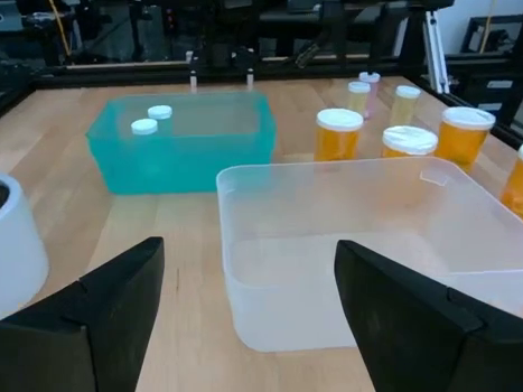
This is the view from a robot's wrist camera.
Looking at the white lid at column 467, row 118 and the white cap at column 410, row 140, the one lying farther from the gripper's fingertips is the white lid.
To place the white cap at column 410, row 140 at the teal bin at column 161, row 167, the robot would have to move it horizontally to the left in the image.
